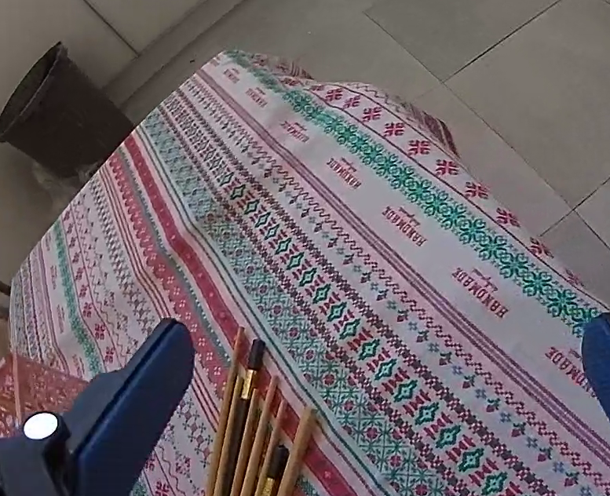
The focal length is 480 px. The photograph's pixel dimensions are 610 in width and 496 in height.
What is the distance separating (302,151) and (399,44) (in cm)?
50.0

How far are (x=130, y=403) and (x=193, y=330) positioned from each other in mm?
283

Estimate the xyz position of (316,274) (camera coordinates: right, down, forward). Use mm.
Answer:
(8, 17, 322)

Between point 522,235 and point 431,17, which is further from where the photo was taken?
point 431,17

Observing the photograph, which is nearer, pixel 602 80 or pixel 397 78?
pixel 602 80

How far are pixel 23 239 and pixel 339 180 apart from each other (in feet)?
3.035

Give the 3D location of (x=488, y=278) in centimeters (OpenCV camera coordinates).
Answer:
(9.9, 1.8, 24.9)

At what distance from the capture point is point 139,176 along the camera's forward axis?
1.618 feet

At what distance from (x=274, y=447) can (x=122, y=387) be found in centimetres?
21.6

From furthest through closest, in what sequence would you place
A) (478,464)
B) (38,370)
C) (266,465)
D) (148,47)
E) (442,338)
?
(148,47)
(38,370)
(266,465)
(442,338)
(478,464)

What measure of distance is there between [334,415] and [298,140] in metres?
0.216

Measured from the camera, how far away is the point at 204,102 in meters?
0.491

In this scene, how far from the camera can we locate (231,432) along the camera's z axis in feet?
0.992

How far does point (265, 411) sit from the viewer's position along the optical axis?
0.296 m

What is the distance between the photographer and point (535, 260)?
24.5 cm

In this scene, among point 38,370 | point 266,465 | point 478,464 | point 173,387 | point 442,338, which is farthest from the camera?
point 38,370

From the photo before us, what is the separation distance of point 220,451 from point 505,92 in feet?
1.890

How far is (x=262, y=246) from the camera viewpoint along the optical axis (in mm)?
361

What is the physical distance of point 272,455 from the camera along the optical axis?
0.917 feet

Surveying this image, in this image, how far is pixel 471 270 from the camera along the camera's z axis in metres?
0.258

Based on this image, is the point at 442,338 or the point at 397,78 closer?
the point at 442,338

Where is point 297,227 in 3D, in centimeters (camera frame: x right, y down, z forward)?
(-0.5, -1.5, 35.0)

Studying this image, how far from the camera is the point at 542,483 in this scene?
19.4 centimetres
